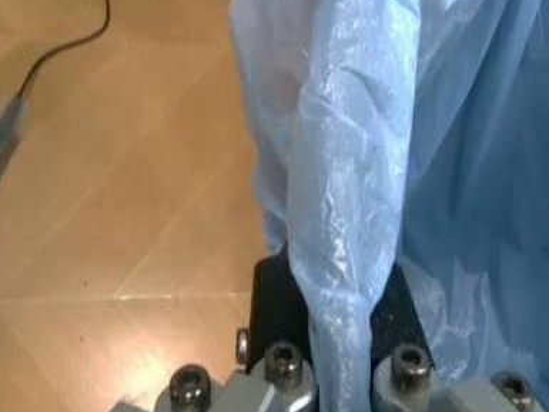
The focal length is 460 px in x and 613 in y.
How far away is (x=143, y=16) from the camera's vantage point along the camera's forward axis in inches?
38.00

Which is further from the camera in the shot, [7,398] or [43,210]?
[43,210]

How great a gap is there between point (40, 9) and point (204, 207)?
450 millimetres

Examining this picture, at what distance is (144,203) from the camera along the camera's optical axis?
33.59 inches

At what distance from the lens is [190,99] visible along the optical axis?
92.6 centimetres

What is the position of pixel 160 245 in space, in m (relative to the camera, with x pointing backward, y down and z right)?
(-0.834, 0.054, -0.203)

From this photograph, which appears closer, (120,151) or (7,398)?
(7,398)

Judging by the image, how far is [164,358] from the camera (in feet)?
2.548

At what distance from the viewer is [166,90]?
925mm

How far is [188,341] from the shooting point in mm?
792

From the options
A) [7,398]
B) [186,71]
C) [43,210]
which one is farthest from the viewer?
[186,71]

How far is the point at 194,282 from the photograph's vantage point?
822 millimetres

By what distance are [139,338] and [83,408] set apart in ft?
0.389

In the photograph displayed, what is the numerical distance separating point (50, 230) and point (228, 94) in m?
0.382

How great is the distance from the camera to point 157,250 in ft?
2.726

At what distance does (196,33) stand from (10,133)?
0.377 meters

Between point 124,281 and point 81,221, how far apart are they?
0.115m

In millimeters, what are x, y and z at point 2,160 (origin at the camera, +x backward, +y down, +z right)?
(-831, -60, -482)

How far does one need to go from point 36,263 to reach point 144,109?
0.947 feet

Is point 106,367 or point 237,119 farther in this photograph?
point 237,119

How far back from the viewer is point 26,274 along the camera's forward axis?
79.0 centimetres

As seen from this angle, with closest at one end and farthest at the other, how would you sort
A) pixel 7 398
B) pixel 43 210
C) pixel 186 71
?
1. pixel 7 398
2. pixel 43 210
3. pixel 186 71

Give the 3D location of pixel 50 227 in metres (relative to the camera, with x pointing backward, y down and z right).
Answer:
(-0.819, 0.029, -0.392)
